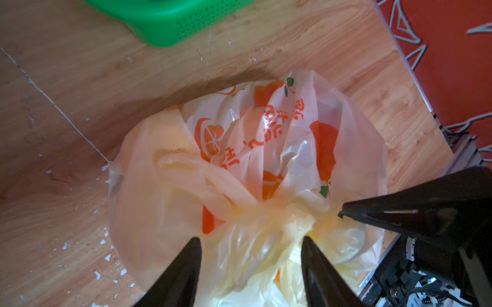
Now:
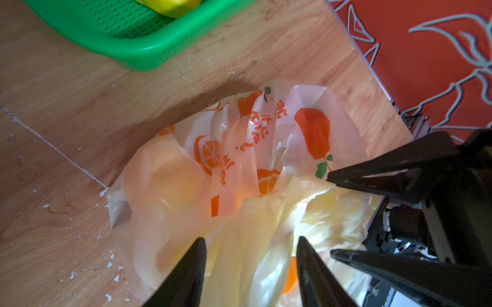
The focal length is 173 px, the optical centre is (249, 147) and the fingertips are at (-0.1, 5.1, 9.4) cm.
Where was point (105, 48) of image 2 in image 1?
[117, 10]
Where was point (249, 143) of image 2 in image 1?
[259, 141]
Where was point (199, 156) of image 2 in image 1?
[200, 139]
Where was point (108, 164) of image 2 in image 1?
[113, 139]
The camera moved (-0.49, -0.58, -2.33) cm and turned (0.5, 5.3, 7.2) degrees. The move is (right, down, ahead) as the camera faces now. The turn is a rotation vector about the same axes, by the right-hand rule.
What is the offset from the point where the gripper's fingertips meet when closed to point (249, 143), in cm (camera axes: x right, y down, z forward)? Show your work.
Match in image 1: (259, 141)
Lens distortion: small
With the camera's turn undone = (259, 141) rotated by (-0.5, -5.3, -7.2) degrees = (242, 142)
Disparity in x = 242 − 249 = -7 px, too small to triangulate
Estimated depth ≈ 17.5 cm
Right of the camera = (x − centre x) × depth ÷ focal length = (249 − 249) × 17.5 ÷ 173 = 0.0 cm
Down from the camera = (y − centre y) × depth ÷ focal length = (143 − 147) × 17.5 ÷ 173 = -0.4 cm
From the fingertips = (right, down, depth) − fingertips = (0.0, -0.4, 17.5) − (-0.1, 5.1, 9.4) = (0.1, -5.5, 8.1) cm
Between the fingers? no
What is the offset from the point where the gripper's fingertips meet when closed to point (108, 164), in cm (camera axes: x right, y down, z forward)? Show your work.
Match in image 1: (113, 139)
Lens distortion: small
With the camera's turn undone = (113, 139) rotated by (-0.5, -5.3, -7.2) degrees = (85, 159)
Disparity in x = 85 − 108 = -23 px
Pixels from centre = 85 − 249 = -164 px
Depth = (focal length × move right − pixels from centre × move ahead) ÷ disparity = (173 × (-0.49) − (-164) × (-2.33)) ÷ (-23) = (-84.77 − 382.12) ÷ (-23) = -466.89 ÷ (-23) = 20.3 cm
Right of the camera ≈ -16.7 cm
Down from the camera ≈ 1.9 cm
From the fingertips = (right, down, depth) − fingertips = (-16.7, 1.9, 20.3) − (-0.1, 5.1, 9.4) = (-16.6, -3.2, 10.9) cm
Between the fingers? no
